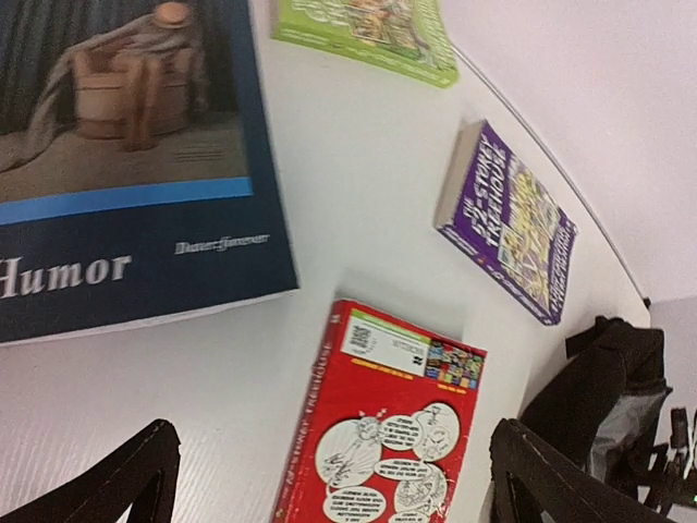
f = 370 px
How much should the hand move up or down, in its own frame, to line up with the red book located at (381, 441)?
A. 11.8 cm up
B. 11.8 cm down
B. 11.8 cm down
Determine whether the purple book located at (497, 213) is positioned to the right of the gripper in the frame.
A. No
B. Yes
B. Yes
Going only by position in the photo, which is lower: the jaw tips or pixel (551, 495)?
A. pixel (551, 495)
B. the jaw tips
A. pixel (551, 495)
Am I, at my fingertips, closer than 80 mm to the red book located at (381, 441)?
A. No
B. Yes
A. No
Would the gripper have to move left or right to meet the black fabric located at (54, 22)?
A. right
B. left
B. left
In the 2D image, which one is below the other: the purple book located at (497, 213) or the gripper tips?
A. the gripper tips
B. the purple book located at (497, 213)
A. the gripper tips
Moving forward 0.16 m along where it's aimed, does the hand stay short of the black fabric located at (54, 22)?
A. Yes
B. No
B. No
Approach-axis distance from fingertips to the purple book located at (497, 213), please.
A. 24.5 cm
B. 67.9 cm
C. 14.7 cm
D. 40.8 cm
A. 24.5 cm
